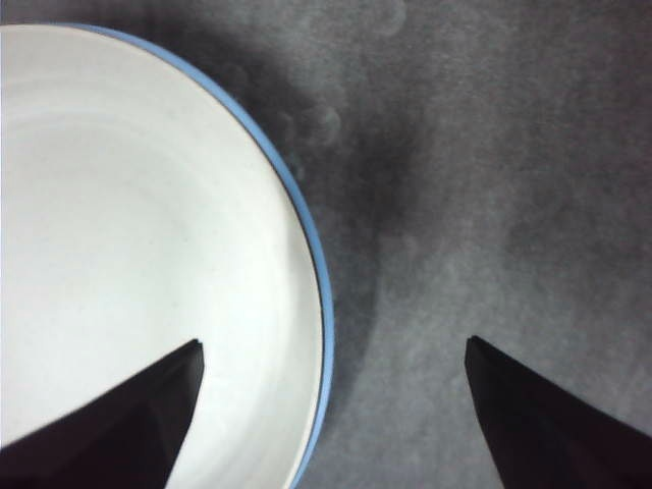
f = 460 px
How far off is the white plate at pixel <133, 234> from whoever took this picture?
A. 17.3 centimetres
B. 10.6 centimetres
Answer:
A
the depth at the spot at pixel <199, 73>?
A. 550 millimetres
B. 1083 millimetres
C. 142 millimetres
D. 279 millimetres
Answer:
C
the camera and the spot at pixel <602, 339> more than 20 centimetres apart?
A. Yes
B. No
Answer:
B
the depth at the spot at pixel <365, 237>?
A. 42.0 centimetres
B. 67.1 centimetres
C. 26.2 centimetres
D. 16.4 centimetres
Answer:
D
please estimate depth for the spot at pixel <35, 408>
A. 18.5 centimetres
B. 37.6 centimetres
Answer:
A
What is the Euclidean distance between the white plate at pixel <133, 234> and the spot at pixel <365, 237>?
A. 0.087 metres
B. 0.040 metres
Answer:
A
